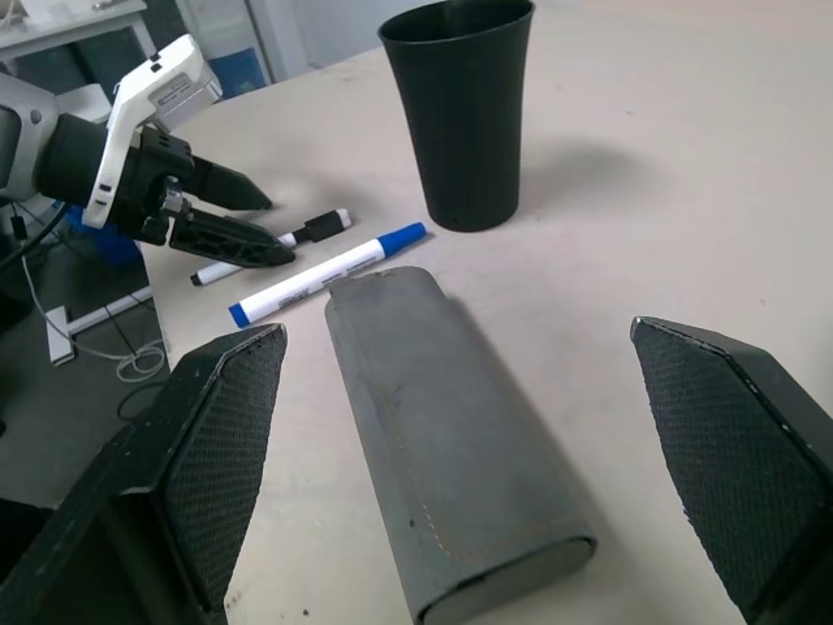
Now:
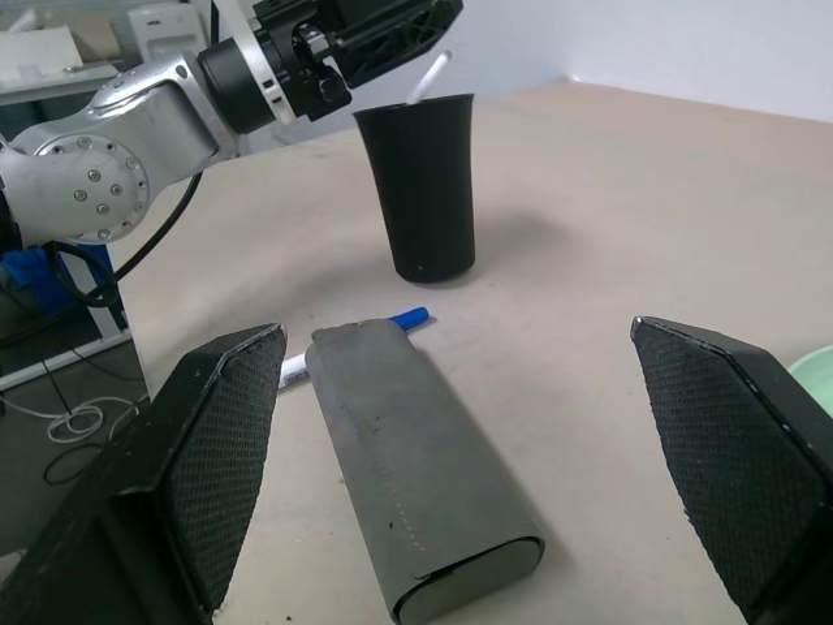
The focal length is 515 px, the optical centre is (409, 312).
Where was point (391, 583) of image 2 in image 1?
[413, 587]
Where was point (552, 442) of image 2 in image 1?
[608, 408]
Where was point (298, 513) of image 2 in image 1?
[319, 490]
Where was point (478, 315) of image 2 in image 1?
[522, 256]
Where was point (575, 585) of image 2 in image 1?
[634, 586]
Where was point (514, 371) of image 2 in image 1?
[563, 323]
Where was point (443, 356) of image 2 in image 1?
[481, 305]
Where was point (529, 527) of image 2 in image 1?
[576, 526]
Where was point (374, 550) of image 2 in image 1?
[393, 549]
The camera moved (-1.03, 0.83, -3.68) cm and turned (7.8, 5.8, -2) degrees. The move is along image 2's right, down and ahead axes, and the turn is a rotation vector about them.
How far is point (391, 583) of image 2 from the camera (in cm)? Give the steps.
In image 1: (413, 587)
Lens distortion: small
With the camera's turn undone = (413, 587) rotated by (-7.8, -5.8, 2) degrees = (347, 686)
Shift in y = 686 - 583 = 103 px
Pixels from centre = 686 - 312 = 374 px
Depth = (focal length * move down - pixels from centre * move ahead) / shift = (515 * 0.83 - 374 * (-3.68)) / 103 = (427.45 - (-1376.32)) / 103 = 1803.77 / 103 = 17.5 cm
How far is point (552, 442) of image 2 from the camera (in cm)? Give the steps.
In image 1: (608, 408)
Lens distortion: small
With the camera's turn undone = (608, 408) rotated by (-7.8, -5.8, 2) degrees = (551, 485)
Shift in y = 485 - 442 = 43 px
Pixels from centre = 485 - 312 = 173 px
Depth = (focal length * move down - pixels from centre * move ahead) / shift = (515 * 0.83 - 173 * (-3.68)) / 43 = (427.45 - (-636.64)) / 43 = 1064.09 / 43 = 24.7 cm
